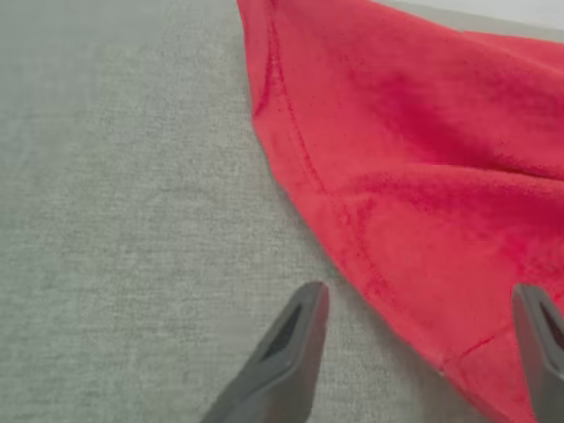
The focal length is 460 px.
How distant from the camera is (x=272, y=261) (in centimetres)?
15.7

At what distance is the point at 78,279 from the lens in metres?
0.154

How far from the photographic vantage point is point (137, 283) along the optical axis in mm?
152

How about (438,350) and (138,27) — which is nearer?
(438,350)

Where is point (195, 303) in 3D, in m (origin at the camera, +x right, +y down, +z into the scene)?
(-0.025, 0.028, 0.147)

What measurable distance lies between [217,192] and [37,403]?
8.5 cm

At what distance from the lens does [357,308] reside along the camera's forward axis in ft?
0.477

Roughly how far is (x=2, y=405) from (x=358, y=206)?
0.390ft

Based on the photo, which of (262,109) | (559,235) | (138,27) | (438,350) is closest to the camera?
(438,350)

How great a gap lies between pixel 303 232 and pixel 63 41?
158 millimetres

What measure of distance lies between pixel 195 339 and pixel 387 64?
0.129 m

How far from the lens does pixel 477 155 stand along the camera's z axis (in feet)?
0.573

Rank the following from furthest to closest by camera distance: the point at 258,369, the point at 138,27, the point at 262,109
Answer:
the point at 138,27 → the point at 262,109 → the point at 258,369

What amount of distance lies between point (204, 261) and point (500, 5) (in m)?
0.529

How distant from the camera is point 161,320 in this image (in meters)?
0.144

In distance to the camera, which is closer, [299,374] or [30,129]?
[299,374]

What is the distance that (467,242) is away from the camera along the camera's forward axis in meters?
0.160

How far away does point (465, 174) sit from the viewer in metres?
0.165

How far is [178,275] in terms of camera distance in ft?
0.505

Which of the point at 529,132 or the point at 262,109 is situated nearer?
the point at 529,132

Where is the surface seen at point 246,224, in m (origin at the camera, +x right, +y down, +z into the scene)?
(-0.011, 0.005, 0.168)

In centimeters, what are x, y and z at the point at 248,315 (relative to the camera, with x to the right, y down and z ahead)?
(-1.0, 3.2, 14.4)

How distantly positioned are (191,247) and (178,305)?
0.87 inches
